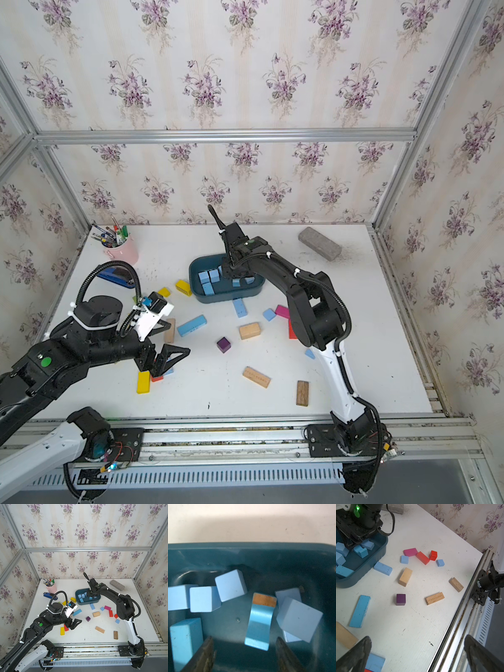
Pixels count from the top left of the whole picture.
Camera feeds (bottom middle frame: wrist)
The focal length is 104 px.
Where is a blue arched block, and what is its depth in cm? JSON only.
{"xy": [260, 620], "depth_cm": 12.7}
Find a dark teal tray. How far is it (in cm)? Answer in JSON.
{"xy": [241, 546], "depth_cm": 8.8}
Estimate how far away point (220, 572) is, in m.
0.16
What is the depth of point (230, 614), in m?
0.15
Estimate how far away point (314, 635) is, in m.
0.14
